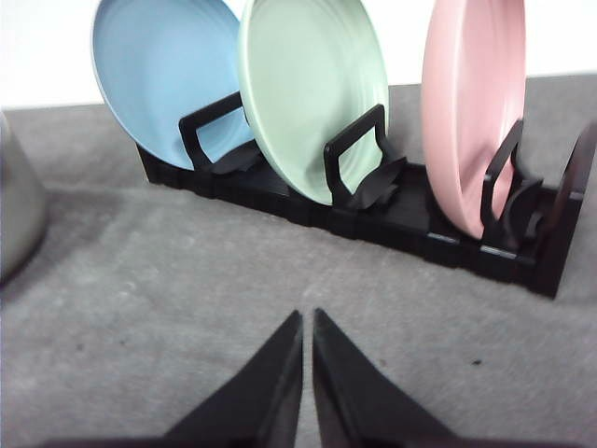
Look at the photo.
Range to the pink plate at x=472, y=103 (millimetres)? 334
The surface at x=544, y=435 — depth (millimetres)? 206
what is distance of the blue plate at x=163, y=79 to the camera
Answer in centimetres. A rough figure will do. 43
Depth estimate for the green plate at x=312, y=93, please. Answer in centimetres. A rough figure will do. 38
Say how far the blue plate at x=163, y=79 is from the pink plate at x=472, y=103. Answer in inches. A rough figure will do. 12
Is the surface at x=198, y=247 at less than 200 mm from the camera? no
